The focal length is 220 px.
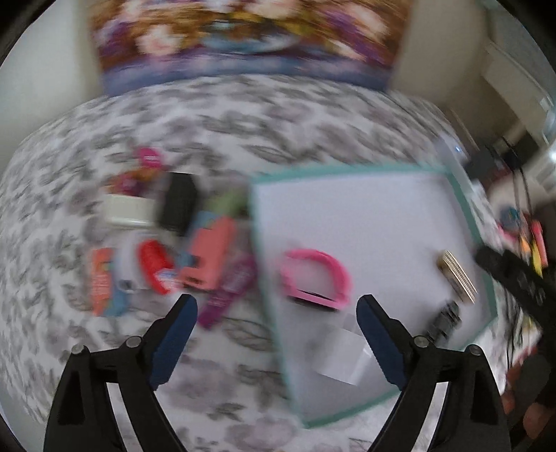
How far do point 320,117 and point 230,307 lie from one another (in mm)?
280

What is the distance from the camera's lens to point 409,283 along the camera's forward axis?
0.669 feet

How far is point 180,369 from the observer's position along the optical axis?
156 millimetres

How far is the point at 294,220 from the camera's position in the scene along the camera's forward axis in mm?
220

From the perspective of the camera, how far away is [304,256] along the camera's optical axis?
0.664 feet

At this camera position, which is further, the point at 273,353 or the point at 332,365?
the point at 273,353

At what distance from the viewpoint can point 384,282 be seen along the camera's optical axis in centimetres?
20.2

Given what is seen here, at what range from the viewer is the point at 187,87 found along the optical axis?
309 millimetres

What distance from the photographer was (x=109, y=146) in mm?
250

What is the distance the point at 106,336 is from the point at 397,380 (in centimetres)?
25.4

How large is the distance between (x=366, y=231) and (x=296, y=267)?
3.48 inches

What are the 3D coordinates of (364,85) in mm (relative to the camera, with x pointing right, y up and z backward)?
(173, 284, -346)

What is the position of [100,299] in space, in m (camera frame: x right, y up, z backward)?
(-0.175, -0.069, -0.152)

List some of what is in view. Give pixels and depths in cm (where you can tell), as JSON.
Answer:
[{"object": "pink band", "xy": [314, 278]}, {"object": "white charger", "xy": [342, 359], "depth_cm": 14.7}]

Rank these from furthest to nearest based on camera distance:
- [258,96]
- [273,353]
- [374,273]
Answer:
[258,96] > [374,273] > [273,353]

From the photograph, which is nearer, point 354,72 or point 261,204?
point 261,204

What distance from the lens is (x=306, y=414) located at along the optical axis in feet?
0.481

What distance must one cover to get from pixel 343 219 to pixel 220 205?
129mm
